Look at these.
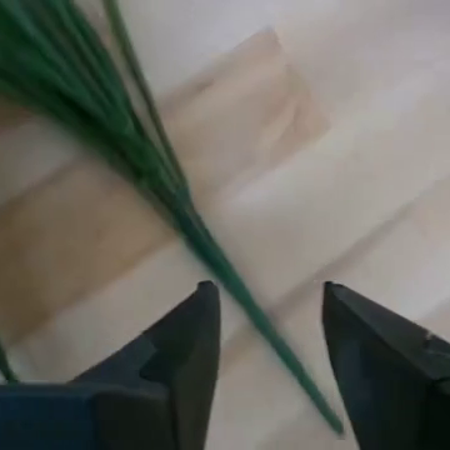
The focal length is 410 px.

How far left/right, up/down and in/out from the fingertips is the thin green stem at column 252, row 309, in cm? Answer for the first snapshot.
The move is 0.4 centimetres left, 2.8 centimetres down and 4.1 centimetres forward.
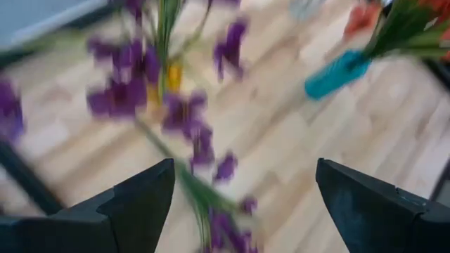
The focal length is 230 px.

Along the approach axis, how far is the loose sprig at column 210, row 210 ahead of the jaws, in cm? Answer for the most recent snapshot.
21.3 centimetres more.
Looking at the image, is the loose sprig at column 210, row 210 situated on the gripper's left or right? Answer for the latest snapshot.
Going by the photo, left.
